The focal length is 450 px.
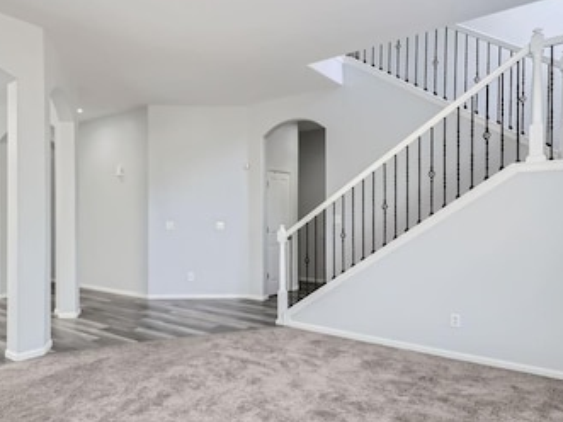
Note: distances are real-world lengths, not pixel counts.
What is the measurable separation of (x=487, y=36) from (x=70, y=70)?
4.89 m

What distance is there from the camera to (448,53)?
653 cm

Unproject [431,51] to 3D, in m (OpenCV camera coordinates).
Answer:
(1.83, -2.06, 6.59)

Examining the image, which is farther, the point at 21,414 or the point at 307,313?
the point at 307,313

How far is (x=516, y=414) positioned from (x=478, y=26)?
4.74m

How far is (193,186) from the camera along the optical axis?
23.2ft

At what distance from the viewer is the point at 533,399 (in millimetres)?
3687

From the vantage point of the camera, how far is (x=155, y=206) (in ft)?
22.7

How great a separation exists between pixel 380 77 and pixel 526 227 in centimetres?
284

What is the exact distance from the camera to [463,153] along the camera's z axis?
6009 mm

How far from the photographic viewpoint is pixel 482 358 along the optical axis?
4.47m

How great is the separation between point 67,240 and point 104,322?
112cm

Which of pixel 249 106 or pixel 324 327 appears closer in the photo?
pixel 324 327

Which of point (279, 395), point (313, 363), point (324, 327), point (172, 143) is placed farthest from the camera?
point (172, 143)

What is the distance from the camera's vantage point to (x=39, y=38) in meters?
3.88

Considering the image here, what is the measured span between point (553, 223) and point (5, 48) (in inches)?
190

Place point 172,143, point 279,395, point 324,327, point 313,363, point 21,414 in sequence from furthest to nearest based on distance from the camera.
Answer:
point 172,143, point 324,327, point 313,363, point 279,395, point 21,414

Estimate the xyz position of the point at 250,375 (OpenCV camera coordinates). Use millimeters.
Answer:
(-282, 1348, 3731)

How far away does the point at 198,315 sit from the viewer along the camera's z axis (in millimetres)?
5842

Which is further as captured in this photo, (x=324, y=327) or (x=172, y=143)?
(x=172, y=143)

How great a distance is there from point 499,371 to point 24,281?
13.7ft

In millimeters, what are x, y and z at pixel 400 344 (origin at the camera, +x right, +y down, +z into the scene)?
(1089, 1316, 4809)

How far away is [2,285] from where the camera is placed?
6.49 meters
